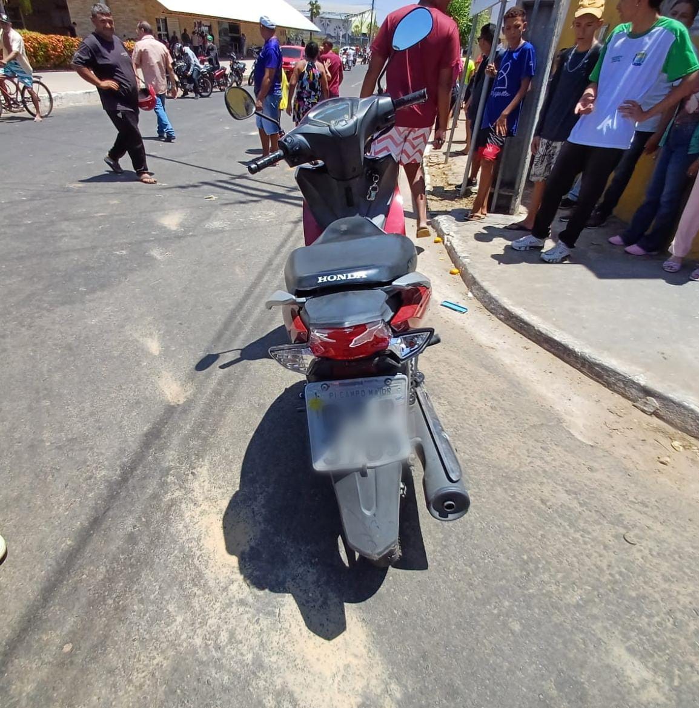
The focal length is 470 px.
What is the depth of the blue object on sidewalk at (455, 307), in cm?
383.8
